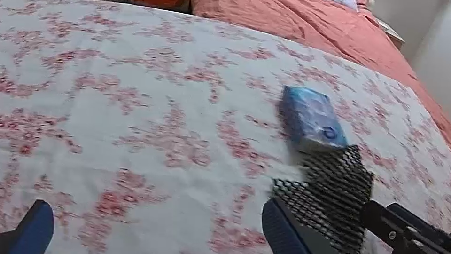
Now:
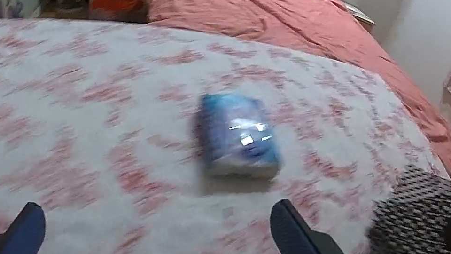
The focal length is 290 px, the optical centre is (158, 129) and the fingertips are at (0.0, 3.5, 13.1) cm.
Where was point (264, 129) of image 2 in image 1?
[334, 119]
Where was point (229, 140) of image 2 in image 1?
[312, 123]
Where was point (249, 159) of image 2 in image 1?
[327, 139]
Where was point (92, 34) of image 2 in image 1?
[177, 23]
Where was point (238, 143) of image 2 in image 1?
[319, 126]
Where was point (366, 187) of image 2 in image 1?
[404, 178]
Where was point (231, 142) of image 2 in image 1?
[314, 125]
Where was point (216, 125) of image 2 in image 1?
[301, 111]
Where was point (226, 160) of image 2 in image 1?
[311, 138]
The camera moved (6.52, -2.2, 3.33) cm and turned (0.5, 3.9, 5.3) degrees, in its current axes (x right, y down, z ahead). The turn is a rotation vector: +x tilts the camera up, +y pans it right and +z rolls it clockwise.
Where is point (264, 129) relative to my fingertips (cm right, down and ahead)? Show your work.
In image 1: (334, 119)
Lens distortion: too large to triangulate
Estimated depth ≈ 21.4 cm
Right of the camera ≈ 8.1 cm
Down from the camera ≈ 0.0 cm
From the fingertips = (right, down, depth) − fingertips = (8.1, 0.0, 21.4) − (0.0, 3.5, 13.1) = (8.1, -3.5, 8.3) cm
Between the fingers? no
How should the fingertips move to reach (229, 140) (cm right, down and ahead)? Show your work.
In image 1: (312, 123)
Lens distortion: too large to triangulate
Estimated depth ≈ 20.0 cm
Right of the camera = (x − centre x) × depth / focal length = (229 − 158) × 20.0 / 290 = 4.9 cm
Down from the camera = (y − centre y) × depth / focal length = (140 − 129) × 20.0 / 290 = 0.8 cm
From the fingertips = (right, down, depth) − fingertips = (4.9, 0.8, 20.0) − (0.0, 3.5, 13.1) = (4.9, -2.7, 6.9) cm
Between the fingers? no
